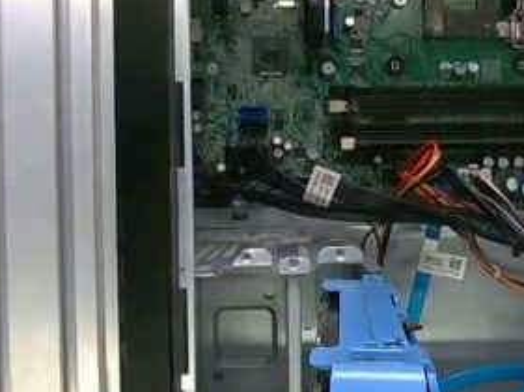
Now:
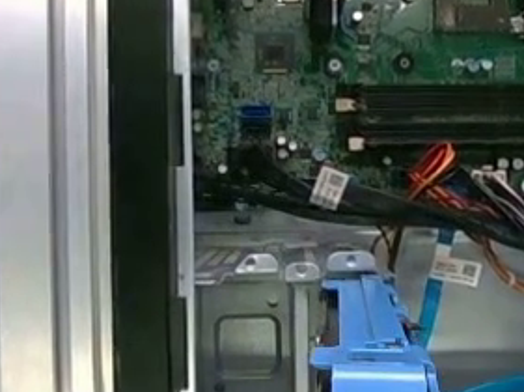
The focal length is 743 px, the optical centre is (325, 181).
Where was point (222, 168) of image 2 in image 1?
[221, 167]
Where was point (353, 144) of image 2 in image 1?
[345, 144]
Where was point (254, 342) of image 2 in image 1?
[251, 332]
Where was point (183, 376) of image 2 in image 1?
[184, 364]
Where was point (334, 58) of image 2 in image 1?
[328, 61]
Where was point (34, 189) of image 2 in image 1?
[41, 186]
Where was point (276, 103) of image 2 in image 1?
[272, 104]
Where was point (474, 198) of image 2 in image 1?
[460, 196]
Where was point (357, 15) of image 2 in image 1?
[349, 21]
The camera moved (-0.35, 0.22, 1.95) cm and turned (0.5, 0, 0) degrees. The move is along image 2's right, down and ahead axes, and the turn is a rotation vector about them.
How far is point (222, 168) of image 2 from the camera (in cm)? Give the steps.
Match in image 1: (221, 167)
Lens distortion: small
Corrected for the turn = (221, 167) rotated by (-0.5, 0, 0) degrees = (221, 173)
Parallax in y = 173 - 168 = 5 px, too small to triangulate
Depth by eye ≈ 39.0 cm
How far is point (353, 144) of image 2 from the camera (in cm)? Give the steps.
Match in image 1: (345, 144)
Lens distortion: small
Corrected for the turn = (345, 144) rotated by (-0.5, 0, 0) degrees = (345, 150)
Parallax in x = 345 - 353 = -8 px, too small to triangulate
Depth by eye ≈ 38.5 cm
